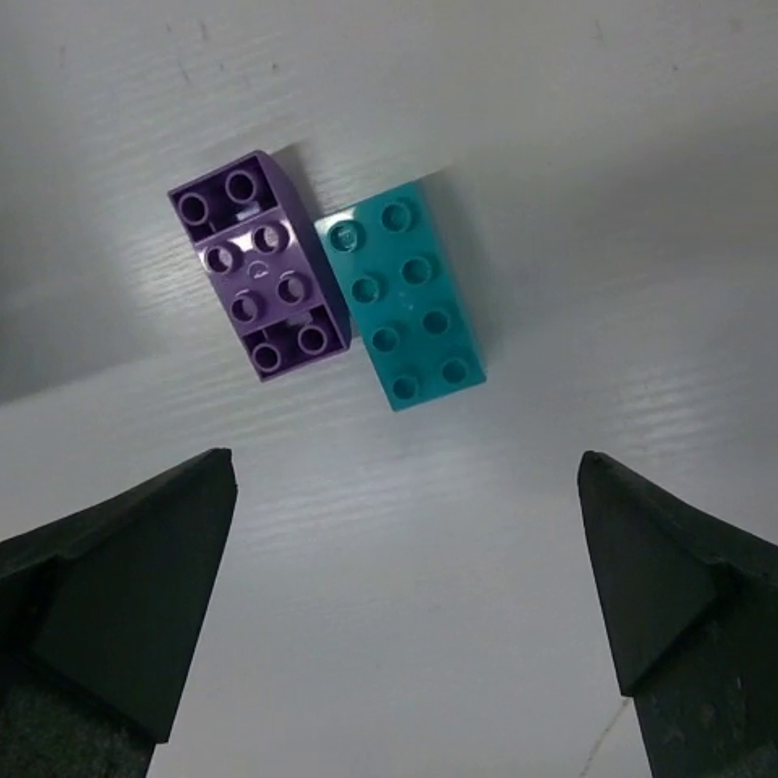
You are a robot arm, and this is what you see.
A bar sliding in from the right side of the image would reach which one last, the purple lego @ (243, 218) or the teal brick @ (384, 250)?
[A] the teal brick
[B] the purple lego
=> B
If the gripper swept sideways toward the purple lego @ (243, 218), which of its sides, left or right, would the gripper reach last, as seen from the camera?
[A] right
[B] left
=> B
